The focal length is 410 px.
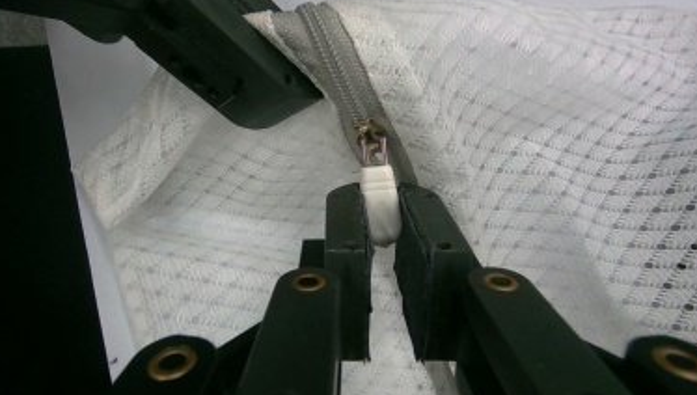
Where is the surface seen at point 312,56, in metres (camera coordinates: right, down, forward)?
(-0.009, -0.034, 0.097)

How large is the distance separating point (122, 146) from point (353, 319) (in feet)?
0.339

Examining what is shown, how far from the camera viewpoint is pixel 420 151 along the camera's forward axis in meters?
0.092

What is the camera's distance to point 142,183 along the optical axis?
0.130 metres

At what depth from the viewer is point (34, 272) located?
11.9 cm

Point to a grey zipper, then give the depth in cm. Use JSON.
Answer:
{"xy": [338, 54], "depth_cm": 9.7}

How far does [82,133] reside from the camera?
135 mm

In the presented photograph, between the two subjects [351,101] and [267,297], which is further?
[267,297]

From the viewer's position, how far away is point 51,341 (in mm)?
115

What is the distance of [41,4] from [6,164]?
0.073 meters

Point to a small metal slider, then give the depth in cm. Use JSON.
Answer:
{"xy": [371, 140], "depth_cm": 9.1}

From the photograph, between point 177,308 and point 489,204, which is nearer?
point 177,308

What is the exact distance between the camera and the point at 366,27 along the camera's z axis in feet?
0.313

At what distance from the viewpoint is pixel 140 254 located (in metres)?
0.125

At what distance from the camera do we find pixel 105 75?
0.471 feet

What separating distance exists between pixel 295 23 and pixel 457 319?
0.239 feet

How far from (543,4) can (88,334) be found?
9.52 inches

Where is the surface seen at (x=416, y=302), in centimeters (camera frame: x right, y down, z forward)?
(1.3, 2.0, 7.7)

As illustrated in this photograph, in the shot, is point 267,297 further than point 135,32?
Yes
